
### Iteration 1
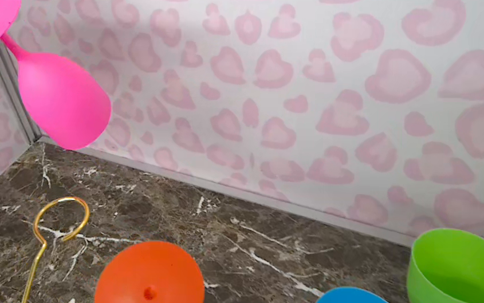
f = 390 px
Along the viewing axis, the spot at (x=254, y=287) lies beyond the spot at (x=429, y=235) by 137 millimeters.
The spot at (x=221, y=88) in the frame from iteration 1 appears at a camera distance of 654 millimeters.

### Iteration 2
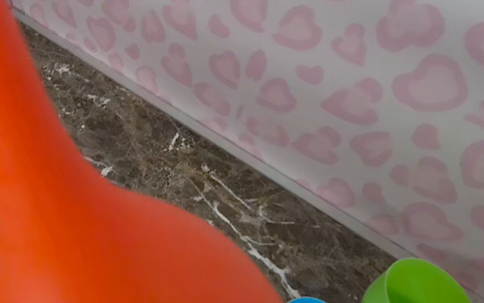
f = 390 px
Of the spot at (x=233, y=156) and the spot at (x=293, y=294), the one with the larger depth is the spot at (x=233, y=156).

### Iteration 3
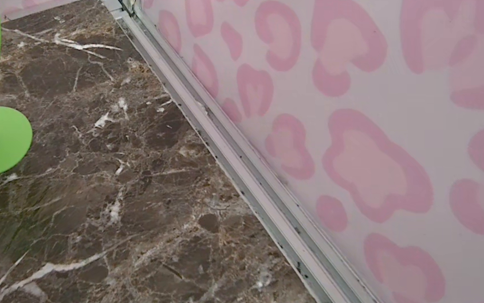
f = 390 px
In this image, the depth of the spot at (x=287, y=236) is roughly 347 millimeters.
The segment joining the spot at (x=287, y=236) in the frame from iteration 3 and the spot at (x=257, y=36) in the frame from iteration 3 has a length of 172 millimeters.

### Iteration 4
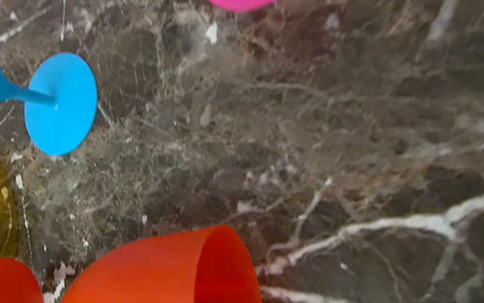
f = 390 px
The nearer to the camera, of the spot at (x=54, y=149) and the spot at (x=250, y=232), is the spot at (x=250, y=232).
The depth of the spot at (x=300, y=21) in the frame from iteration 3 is 332 millimeters.
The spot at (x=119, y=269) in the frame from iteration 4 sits 169 millimeters from the camera.

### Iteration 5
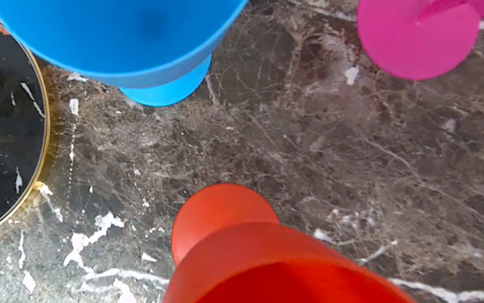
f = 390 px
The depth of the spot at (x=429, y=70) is 284 millimeters.
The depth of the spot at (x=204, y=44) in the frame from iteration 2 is 607 millimeters.
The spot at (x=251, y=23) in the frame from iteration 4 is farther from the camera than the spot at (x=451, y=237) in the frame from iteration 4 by 32 millimeters.
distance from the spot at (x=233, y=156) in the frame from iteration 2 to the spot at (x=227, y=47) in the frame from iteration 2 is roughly 179 millimeters
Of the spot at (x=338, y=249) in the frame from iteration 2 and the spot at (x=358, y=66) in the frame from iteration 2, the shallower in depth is the spot at (x=358, y=66) in the frame from iteration 2.
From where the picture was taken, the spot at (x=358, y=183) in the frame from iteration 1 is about 675 millimeters away.
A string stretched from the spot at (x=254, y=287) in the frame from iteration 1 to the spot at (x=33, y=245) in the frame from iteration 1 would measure 403 millimeters.
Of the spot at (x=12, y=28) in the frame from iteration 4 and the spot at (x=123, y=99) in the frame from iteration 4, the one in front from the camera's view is the spot at (x=123, y=99) in the frame from iteration 4.
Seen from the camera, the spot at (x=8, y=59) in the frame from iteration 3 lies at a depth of 365 millimeters.
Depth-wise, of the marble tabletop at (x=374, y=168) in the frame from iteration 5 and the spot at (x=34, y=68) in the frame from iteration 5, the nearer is the spot at (x=34, y=68) in the frame from iteration 5.
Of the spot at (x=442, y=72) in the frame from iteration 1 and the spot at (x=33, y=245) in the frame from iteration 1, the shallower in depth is the spot at (x=442, y=72) in the frame from iteration 1.
